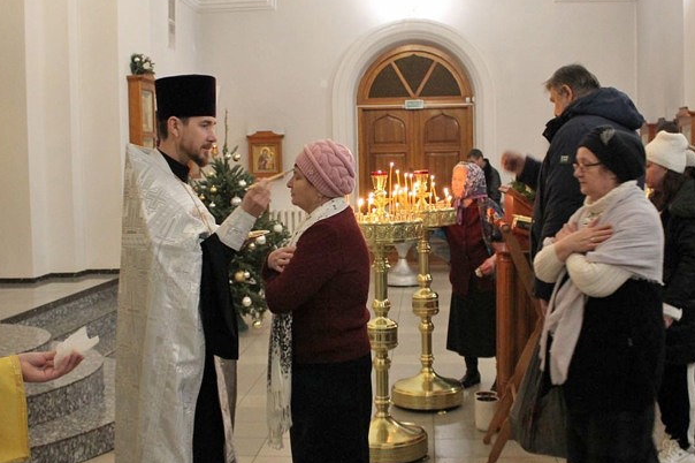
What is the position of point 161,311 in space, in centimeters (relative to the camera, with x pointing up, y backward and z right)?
(-27, -289, -64)

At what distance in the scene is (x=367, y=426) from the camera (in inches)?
134

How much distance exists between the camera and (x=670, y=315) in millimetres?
3854

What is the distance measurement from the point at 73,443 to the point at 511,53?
1049 cm

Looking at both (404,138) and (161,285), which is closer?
(161,285)

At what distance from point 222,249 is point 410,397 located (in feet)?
10.9

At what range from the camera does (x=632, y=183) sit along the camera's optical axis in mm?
3187

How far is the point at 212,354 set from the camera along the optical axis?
3014 millimetres

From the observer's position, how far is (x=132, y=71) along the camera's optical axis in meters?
10.2

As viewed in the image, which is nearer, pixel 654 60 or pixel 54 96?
pixel 54 96

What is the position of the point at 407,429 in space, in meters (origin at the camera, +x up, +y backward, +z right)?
(-1.18, -5.01, 0.36)

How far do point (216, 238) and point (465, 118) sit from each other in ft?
38.5

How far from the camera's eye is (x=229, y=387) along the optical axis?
12.3 feet

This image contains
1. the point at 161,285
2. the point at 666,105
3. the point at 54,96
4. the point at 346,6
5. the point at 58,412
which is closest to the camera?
the point at 161,285

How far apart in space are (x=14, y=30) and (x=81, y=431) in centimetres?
547

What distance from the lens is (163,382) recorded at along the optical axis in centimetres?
289

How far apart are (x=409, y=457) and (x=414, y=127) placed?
1001 centimetres

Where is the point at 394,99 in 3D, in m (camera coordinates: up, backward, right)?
(2.26, -14.34, 0.80)

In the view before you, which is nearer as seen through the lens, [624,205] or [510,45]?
[624,205]

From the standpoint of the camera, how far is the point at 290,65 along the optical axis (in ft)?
46.0

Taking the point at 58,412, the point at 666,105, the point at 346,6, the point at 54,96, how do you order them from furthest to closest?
the point at 346,6
the point at 666,105
the point at 54,96
the point at 58,412

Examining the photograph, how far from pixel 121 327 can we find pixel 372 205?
2.28 m

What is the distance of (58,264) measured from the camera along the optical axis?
379 inches
